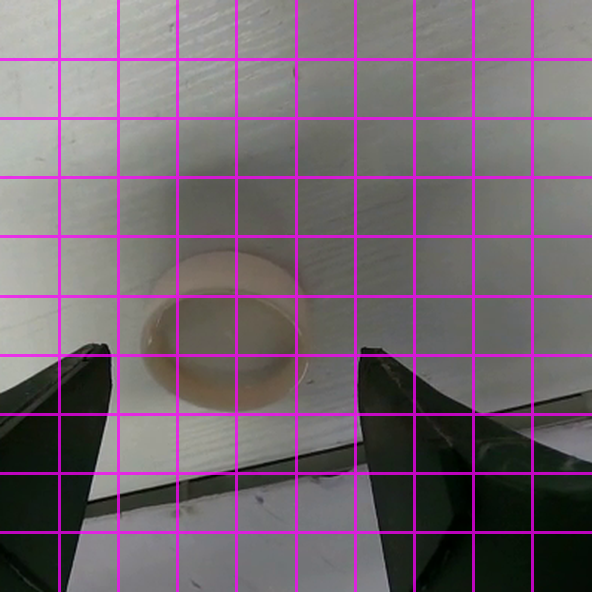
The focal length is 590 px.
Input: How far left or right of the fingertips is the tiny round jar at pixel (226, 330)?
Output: Left: 0.1 in
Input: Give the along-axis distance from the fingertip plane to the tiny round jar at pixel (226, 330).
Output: 1.0 in
